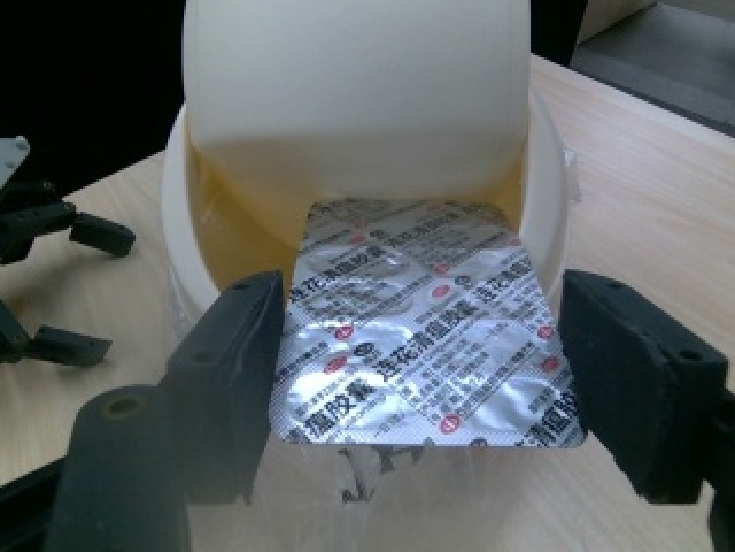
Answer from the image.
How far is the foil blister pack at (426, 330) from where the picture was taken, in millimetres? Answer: 94 millimetres
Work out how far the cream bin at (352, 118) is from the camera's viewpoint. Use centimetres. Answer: 13 centimetres
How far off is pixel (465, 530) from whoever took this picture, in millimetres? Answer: 227 millimetres
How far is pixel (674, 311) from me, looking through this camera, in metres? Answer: 0.29 metres
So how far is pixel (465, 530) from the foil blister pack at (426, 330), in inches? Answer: 7 inches
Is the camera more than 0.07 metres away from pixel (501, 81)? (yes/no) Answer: yes
